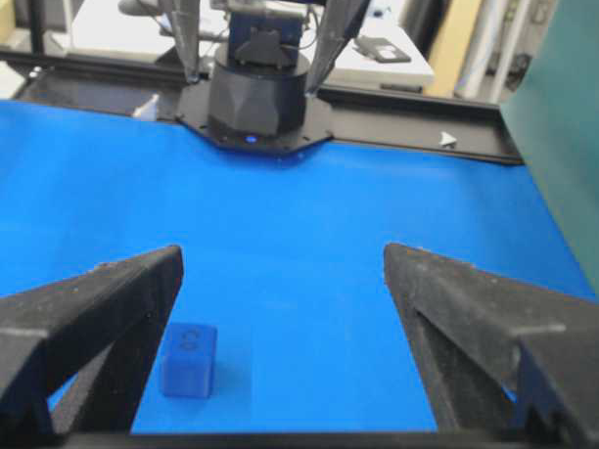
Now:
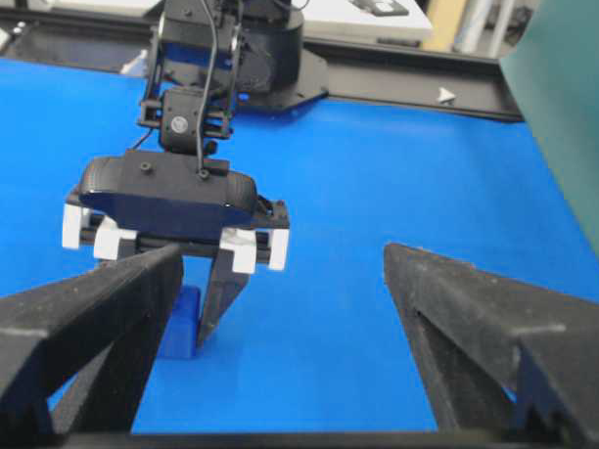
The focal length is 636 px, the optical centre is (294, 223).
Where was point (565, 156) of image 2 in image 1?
[564, 198]
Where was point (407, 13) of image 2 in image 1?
[409, 60]
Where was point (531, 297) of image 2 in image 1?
on the gripper
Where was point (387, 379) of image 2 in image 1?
[391, 415]
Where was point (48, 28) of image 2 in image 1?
[63, 73]
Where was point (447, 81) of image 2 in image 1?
[448, 126]
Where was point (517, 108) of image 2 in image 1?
[517, 151]
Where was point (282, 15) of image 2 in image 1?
[290, 62]
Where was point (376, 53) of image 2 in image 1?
[379, 98]
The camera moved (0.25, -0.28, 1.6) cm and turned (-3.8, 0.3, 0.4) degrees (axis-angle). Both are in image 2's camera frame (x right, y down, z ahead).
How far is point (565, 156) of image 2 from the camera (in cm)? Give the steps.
Same point in image 1: (564, 198)
Lens distortion: small
Without the rotation = (564, 198) rotated by (3.8, -0.3, -0.4) degrees = (561, 154)
Parallax in x = 561 - 565 = -4 px, too small to triangulate
Estimated depth ≈ 72.4 cm
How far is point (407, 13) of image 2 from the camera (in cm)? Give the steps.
Same point in image 1: (409, 60)
Lens distortion: small
Without the rotation = (409, 60) rotated by (3.8, -0.3, -0.4) degrees = (406, 14)
Parallax in x = 406 - 407 = -1 px, too small to triangulate
Estimated depth ≈ 115.5 cm
